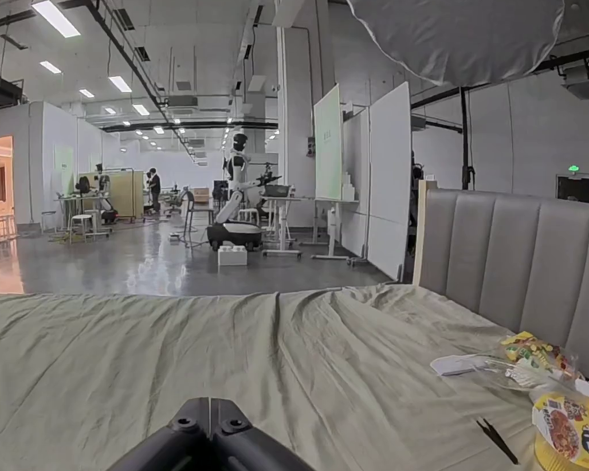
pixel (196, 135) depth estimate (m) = 7.07
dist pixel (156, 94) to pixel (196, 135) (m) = 1.60
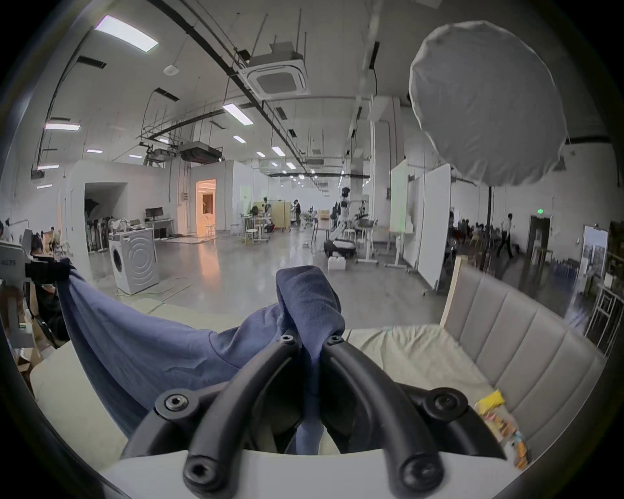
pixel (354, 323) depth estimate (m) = 1.70
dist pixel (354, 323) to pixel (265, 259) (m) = 2.70
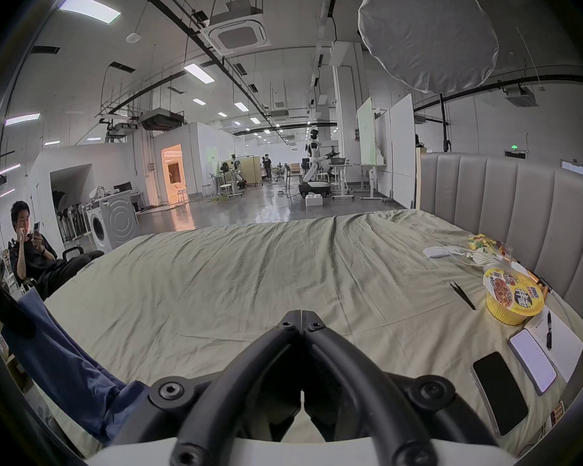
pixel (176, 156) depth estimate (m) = 6.26
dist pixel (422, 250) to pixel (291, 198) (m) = 4.17
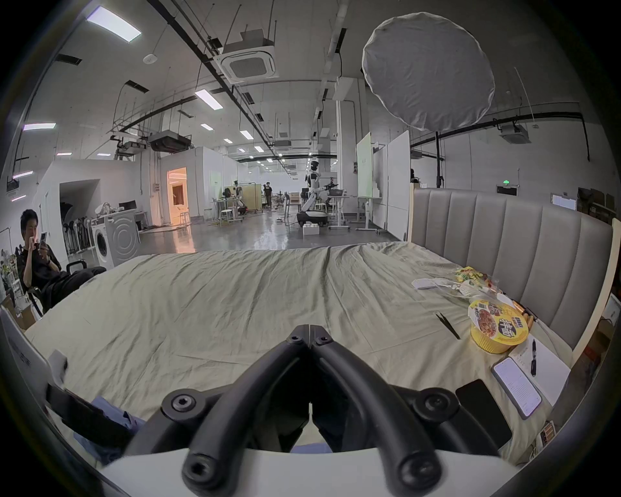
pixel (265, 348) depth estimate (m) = 0.34
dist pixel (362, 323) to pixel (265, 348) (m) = 0.24
